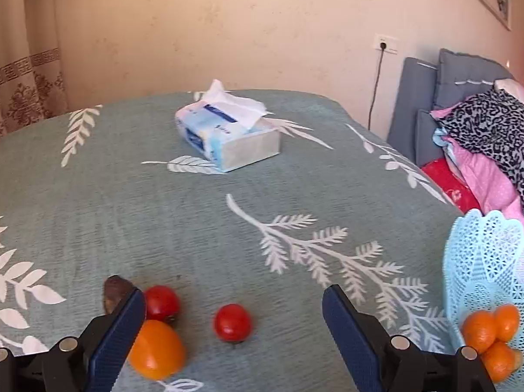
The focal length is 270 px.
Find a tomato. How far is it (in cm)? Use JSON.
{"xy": [232, 319], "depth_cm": 16.5}
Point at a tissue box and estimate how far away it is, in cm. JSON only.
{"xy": [232, 146], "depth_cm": 29.8}
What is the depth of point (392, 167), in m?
0.343
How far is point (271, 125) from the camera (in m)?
0.326
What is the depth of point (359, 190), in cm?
30.3
